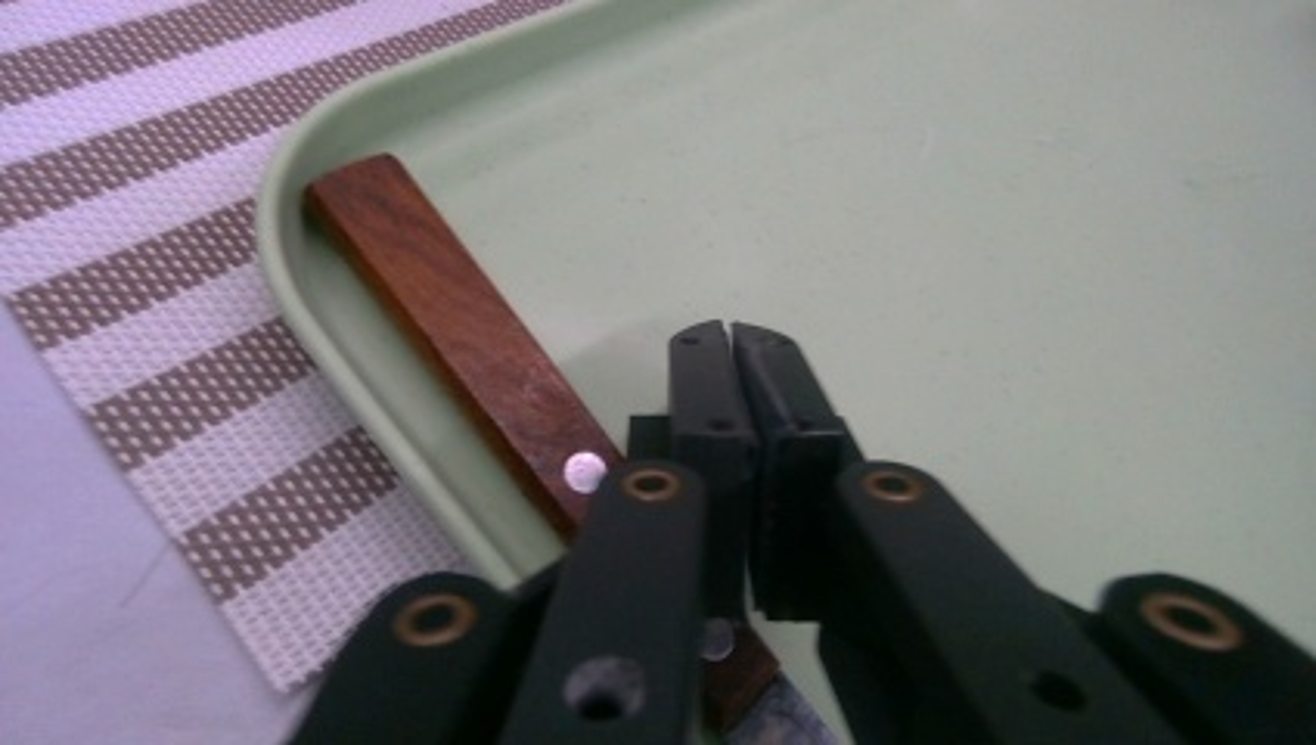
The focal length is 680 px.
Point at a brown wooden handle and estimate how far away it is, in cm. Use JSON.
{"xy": [451, 324], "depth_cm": 9.8}
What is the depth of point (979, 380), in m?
0.135
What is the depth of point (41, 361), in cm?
9.5
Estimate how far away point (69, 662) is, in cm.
8.1
